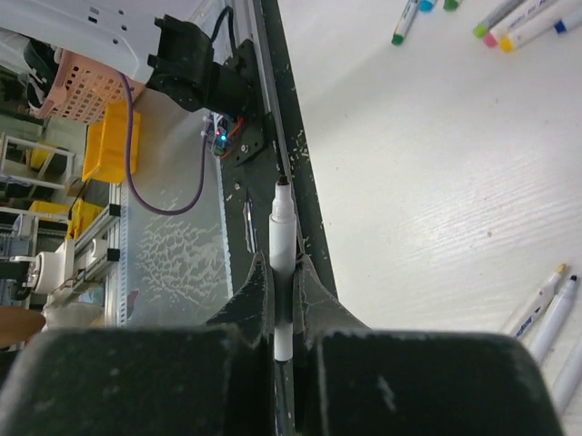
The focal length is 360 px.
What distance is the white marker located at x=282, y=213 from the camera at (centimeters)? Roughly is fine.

11 cm

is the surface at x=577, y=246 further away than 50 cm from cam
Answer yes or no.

no

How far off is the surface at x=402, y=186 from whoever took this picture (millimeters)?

322 mm

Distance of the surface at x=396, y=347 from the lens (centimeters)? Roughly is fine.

3 cm

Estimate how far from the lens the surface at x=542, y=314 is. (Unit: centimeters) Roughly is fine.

23 cm

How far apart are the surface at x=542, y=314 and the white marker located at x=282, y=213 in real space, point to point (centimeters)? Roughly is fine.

21 cm

